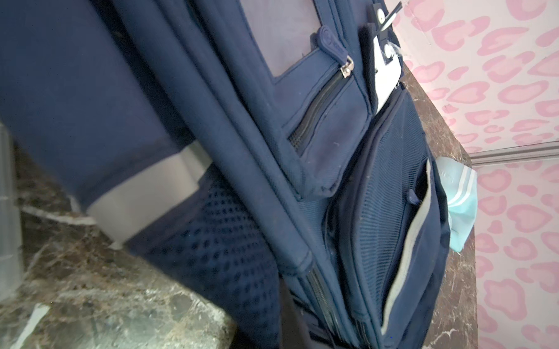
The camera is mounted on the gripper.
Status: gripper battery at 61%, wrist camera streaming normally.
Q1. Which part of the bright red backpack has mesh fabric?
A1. The backpack is navy blue, not red; its pockets have mesh.

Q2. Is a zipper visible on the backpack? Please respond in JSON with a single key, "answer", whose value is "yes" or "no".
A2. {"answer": "yes"}

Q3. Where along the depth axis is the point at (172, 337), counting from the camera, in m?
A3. About 0.145 m.

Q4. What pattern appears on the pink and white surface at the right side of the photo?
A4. Pink heart shapes

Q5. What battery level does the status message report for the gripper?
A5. 61%

